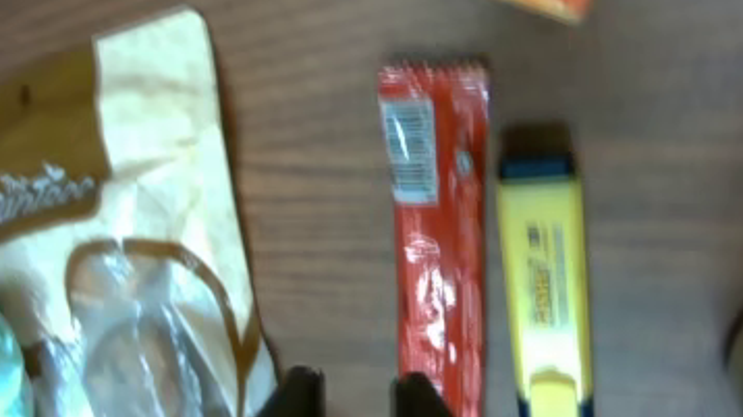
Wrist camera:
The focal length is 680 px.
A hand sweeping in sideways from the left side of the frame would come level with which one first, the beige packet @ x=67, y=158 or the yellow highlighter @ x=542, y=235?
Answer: The beige packet
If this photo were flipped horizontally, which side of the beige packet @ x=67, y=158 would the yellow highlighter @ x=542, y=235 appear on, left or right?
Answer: Left
